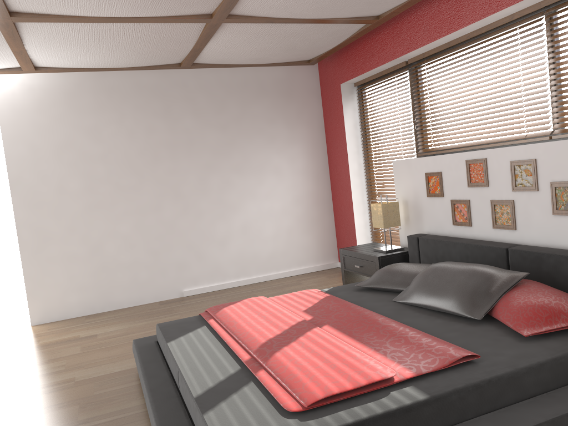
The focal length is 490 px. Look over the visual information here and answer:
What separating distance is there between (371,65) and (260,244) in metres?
2.28

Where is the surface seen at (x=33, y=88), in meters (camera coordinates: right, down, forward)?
(-2.43, -1.20, 4.76)

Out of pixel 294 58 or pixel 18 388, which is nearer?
pixel 18 388

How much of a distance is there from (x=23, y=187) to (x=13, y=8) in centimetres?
218

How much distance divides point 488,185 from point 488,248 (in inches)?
18.3

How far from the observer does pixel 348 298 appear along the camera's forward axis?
332cm

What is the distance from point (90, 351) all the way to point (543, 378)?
3141 millimetres

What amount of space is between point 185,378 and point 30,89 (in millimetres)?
3747

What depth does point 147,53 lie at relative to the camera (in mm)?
4143

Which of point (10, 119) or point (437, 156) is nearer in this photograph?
point (437, 156)

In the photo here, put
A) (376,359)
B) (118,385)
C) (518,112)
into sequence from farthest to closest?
(518,112) → (118,385) → (376,359)

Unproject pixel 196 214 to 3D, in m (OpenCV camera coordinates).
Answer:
(-0.95, 0.02, 5.36)

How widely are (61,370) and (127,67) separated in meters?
2.78

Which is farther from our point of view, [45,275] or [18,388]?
[45,275]

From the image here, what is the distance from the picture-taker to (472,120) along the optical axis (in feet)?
12.7

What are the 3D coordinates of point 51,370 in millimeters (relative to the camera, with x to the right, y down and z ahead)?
(-1637, 1113, 3469)

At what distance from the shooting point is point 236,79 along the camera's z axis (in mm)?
5475

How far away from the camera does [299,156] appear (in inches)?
228

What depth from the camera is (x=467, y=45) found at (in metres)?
3.87

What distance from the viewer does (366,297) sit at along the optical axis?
3.30 metres

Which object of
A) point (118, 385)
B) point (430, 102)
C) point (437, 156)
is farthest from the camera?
point (430, 102)

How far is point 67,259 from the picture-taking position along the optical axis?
16.1 feet

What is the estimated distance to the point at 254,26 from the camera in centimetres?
388
